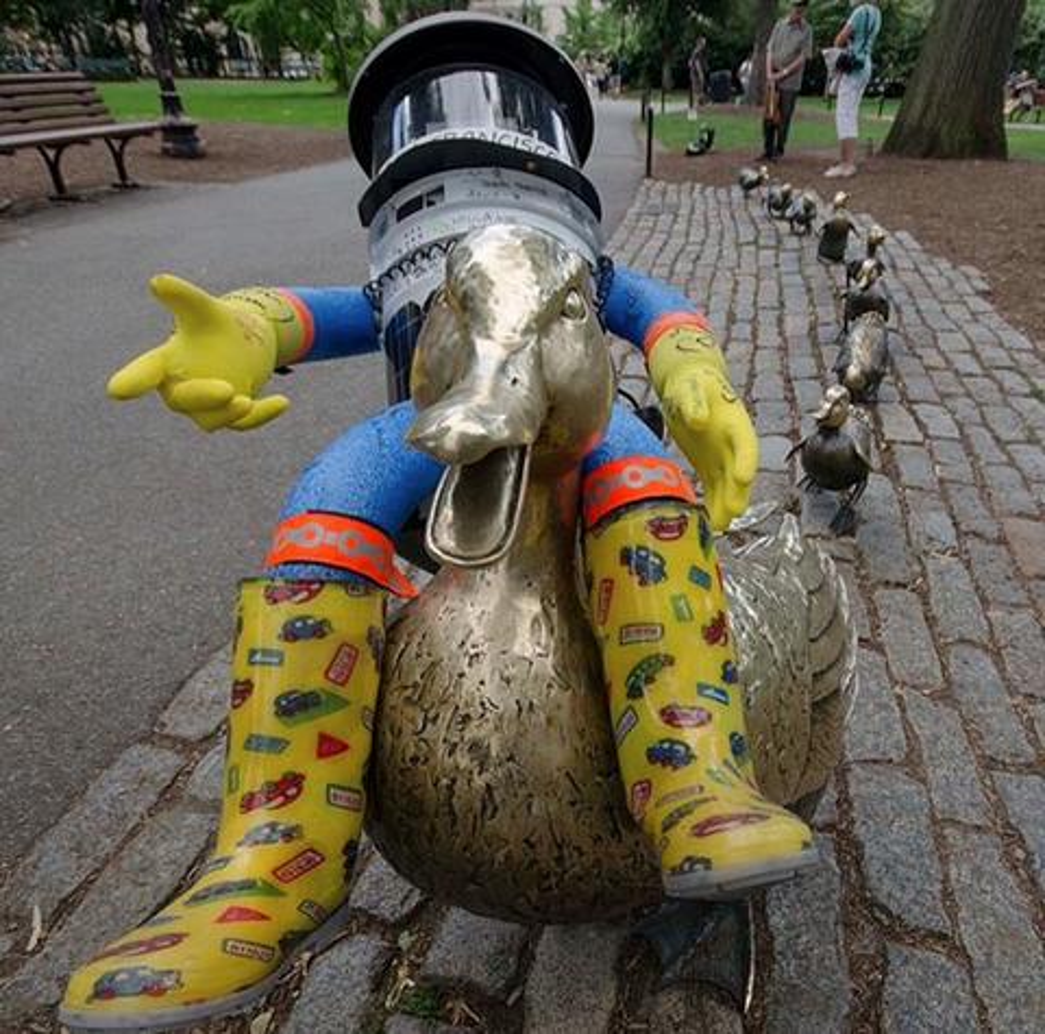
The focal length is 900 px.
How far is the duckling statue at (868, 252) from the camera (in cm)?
569.1
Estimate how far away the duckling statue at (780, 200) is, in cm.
831.2
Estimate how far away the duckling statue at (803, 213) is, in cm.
762.9
